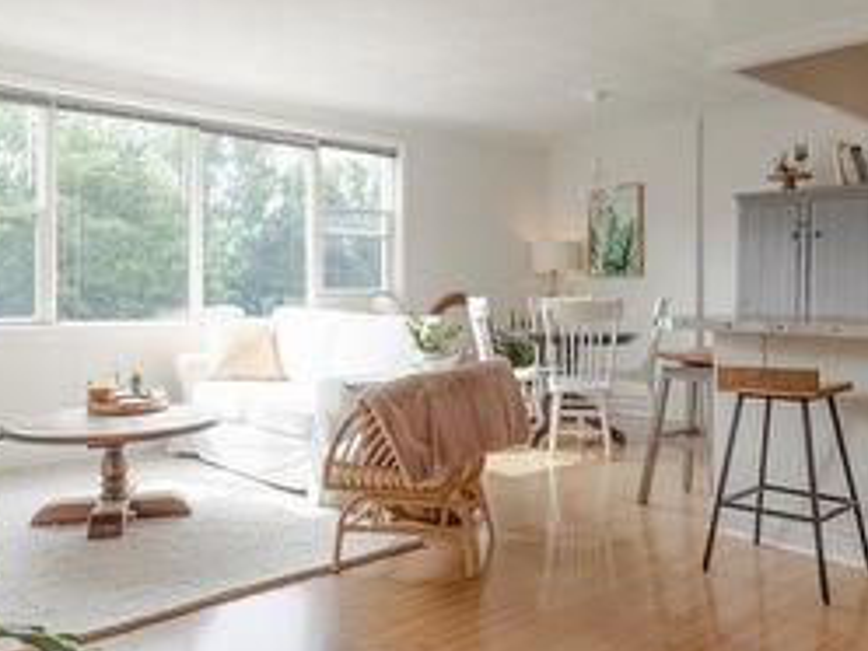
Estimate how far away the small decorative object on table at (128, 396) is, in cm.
400.4
